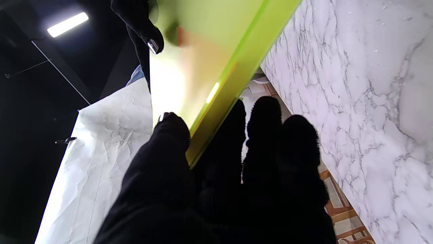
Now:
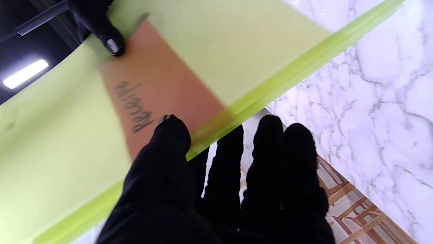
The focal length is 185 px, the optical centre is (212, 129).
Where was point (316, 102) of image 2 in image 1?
[344, 130]
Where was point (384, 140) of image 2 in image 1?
[401, 190]
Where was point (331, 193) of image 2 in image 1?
[335, 213]
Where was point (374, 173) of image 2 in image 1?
[381, 213]
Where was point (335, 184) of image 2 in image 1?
[341, 205]
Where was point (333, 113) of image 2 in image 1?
[357, 146]
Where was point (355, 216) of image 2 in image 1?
[352, 240]
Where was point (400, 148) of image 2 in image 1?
[413, 203]
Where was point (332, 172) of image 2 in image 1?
[341, 193]
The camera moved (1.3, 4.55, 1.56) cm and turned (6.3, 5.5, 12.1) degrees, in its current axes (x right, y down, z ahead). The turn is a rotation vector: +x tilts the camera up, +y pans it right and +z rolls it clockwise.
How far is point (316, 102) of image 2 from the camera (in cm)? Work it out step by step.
Same point in image 1: (344, 130)
Lens distortion: small
Without the rotation = (344, 130) rotated by (-6.3, -5.5, -12.1) degrees = (318, 125)
Disparity in y = 125 - 102 = 23 px
Pixels from centre = 125 - 129 = -4 px
Depth = (focal length * move down - pixels from centre * move ahead) / disparity = (185 * 4.55 - (-4) * 1.56) / 23 = (841.75 - (-6.24)) / 23 = 847.99 / 23 = 36.9 cm
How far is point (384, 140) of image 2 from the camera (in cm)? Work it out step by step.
Same point in image 1: (401, 190)
Lens distortion: small
Without the rotation = (401, 190) rotated by (-6.3, -5.5, -12.1) degrees = (382, 169)
Disparity in y = 169 - 140 = 29 px
Pixels from centre = 169 - 129 = 40 px
Depth = (focal length * move down - pixels from centre * move ahead) / disparity = (185 * 4.55 - 40 * 1.56) / 29 = (841.75 - 62.4) / 29 = 779.35 / 29 = 26.9 cm
